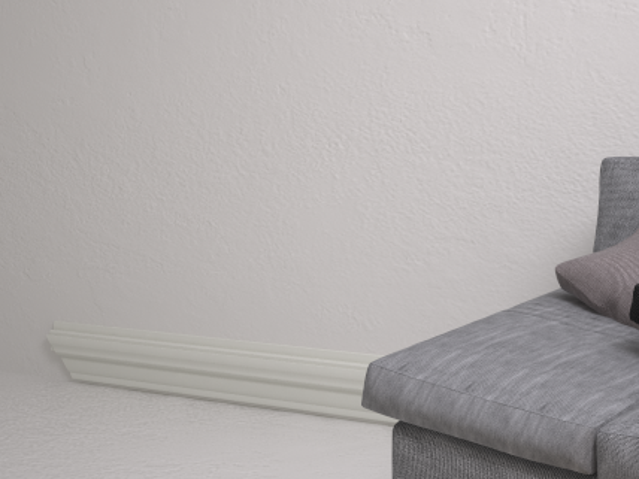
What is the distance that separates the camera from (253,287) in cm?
382

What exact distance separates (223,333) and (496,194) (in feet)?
3.35

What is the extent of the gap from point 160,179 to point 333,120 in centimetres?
66

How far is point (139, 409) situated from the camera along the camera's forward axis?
12.9 feet

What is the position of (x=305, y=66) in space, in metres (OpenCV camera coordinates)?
(-0.04, -0.47, 3.60)

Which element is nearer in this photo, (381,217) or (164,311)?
(381,217)

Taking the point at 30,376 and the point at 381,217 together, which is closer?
the point at 381,217

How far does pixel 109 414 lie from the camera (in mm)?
3901

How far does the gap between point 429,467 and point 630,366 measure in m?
0.39

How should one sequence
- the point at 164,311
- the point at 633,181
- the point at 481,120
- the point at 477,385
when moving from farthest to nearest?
the point at 164,311 → the point at 481,120 → the point at 633,181 → the point at 477,385

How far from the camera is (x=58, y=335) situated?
4287 mm

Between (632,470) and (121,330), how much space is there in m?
2.47

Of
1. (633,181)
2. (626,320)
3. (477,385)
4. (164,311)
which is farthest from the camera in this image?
(164,311)

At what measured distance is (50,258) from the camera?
430 centimetres

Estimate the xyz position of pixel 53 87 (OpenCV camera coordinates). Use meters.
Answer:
(-0.82, -0.47, 4.18)

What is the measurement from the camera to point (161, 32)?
389 cm

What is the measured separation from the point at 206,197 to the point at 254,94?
356mm

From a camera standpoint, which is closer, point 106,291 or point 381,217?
point 381,217

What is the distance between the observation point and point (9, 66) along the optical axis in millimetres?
4285

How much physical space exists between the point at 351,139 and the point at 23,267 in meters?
1.38

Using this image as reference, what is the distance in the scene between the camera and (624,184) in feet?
9.06

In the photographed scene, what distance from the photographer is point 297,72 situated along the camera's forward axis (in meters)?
3.62

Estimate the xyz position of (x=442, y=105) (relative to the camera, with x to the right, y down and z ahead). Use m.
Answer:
(0.32, -0.34, 3.36)
